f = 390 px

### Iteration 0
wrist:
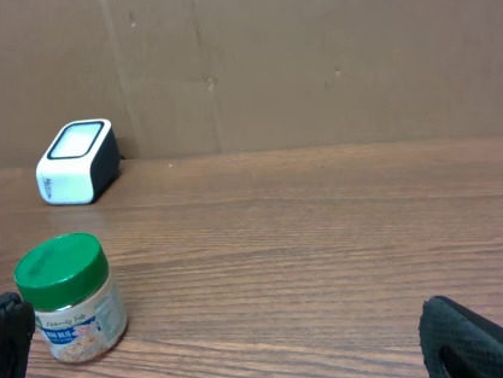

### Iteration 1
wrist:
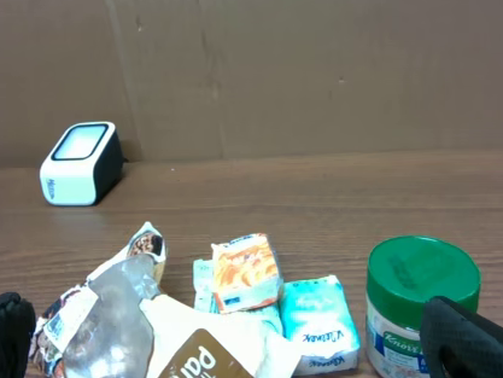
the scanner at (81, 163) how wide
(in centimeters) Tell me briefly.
Maybe 11.8 cm.

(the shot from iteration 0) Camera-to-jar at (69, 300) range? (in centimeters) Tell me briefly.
It's 28.1 cm away.

